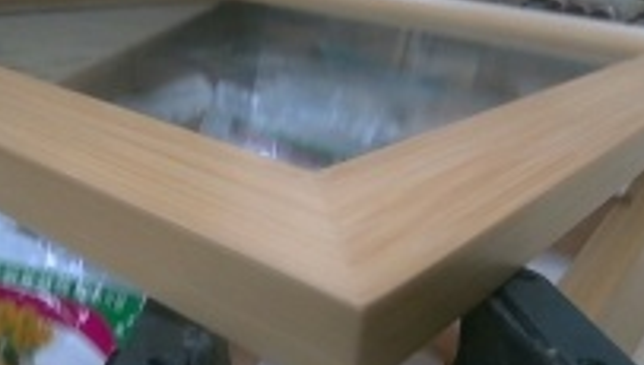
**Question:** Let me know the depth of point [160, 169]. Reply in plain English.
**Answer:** The depth is 0.090 m.

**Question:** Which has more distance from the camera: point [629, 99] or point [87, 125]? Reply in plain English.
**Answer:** I'd go with point [629, 99].

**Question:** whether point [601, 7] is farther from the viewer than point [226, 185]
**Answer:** yes

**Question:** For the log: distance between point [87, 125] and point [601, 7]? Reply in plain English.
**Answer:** Estimated: 2.068 m.

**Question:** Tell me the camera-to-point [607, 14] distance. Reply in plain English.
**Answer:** Looks like 1.949 m.

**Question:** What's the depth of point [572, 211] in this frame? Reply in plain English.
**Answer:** That's 0.106 m.

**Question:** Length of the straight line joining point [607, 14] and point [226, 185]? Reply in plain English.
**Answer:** I'd say 2.064 m.

